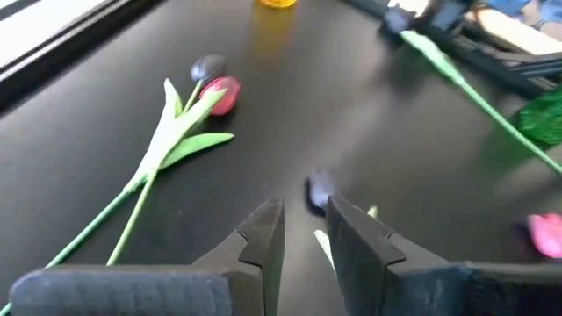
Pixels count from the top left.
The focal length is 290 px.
From the viewpoint of this photo, the spot at pixel [444, 21] is 42.3 cm away.
Along the camera's viewing axis, the spot at pixel [176, 75] is 33.8 cm out.
The spot at pixel [391, 226] lies at roughly 29.8 cm from the camera.
The camera sees the spot at pixel [133, 222] at a depth of 25.5 cm.
In camera coordinates, the spot at pixel [23, 256] has a depth of 23.1 cm.
From the viewpoint of this photo, the spot at pixel [40, 224] is 24.3 cm away.
The distance from the camera to the spot at pixel [320, 18] comes out to 43.1 cm.
The distance separating the spot at pixel [444, 21] and the spot at pixel [40, 224] is roughly 55.4 cm.
